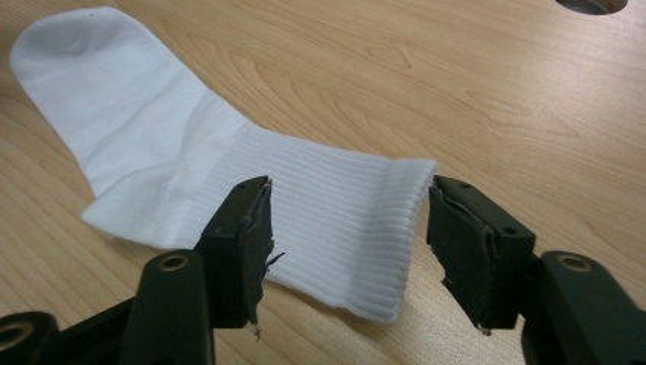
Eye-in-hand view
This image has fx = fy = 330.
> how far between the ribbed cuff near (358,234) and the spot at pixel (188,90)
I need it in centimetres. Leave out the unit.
13.4
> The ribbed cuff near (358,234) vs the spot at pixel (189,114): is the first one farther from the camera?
Nope.
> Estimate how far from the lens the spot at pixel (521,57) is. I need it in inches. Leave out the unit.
8.1
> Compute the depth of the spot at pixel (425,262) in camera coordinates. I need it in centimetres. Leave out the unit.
14.7
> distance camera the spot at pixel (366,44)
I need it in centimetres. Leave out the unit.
21.8
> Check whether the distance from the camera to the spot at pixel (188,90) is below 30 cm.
Yep.
